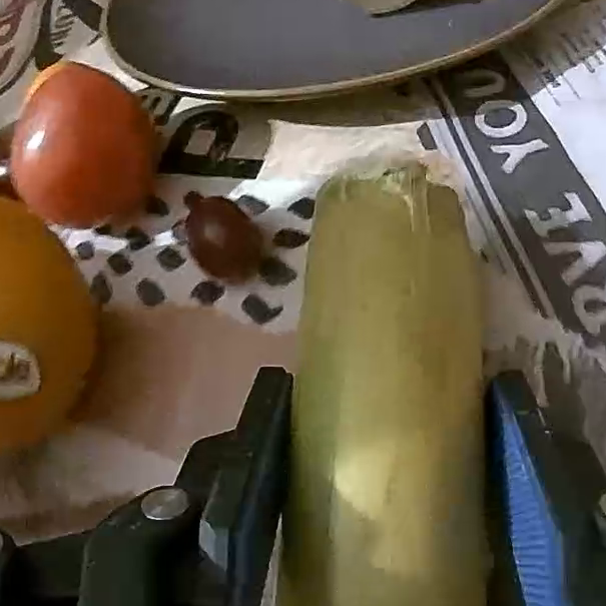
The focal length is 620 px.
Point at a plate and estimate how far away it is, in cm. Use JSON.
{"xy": [241, 16], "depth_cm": 22.8}
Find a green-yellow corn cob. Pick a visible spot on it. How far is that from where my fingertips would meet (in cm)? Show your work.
Where the fingertips would meet: pixel (388, 408), depth ~ 12.9 cm
Green-yellow corn cob: pixel (392, 447), depth ~ 9.2 cm
Forward = object depth - fingertip depth = 9.2 - 12.9 = -3.7 cm
Right of the fingertips ~ 0.0 cm
Down from the fingertips ~ -0.4 cm
Distance = sqrt(forward**2 + right**2 + down**2) = sqrt((-3.7)**2 + 0.0**2 + (-0.4)**2) = 3.7 cm
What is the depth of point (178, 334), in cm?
15.5
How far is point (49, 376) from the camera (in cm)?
12.6
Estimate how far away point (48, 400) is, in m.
0.127
